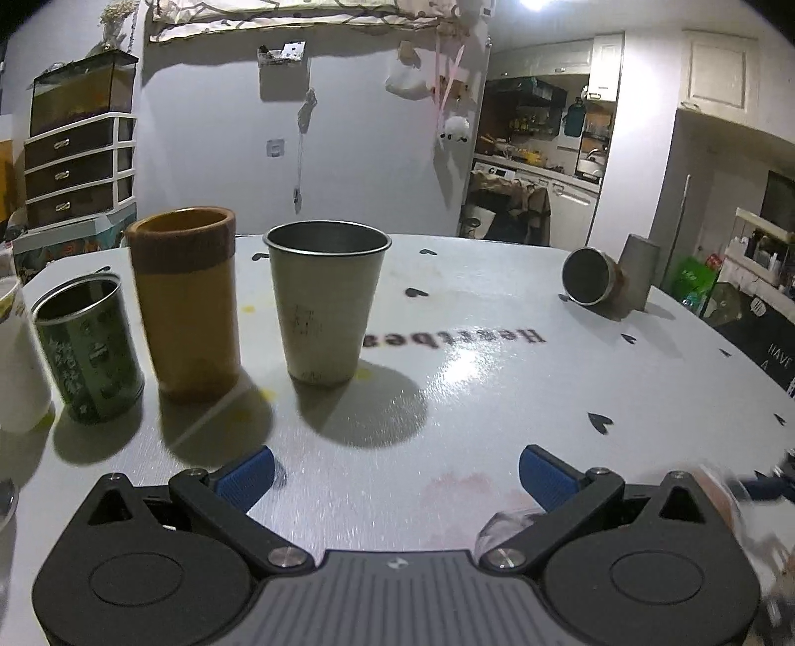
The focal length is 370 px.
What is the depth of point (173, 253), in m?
0.164
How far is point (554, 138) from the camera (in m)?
2.422
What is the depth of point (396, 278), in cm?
43.7
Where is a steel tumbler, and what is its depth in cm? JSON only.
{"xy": [326, 302], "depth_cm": 21.3}
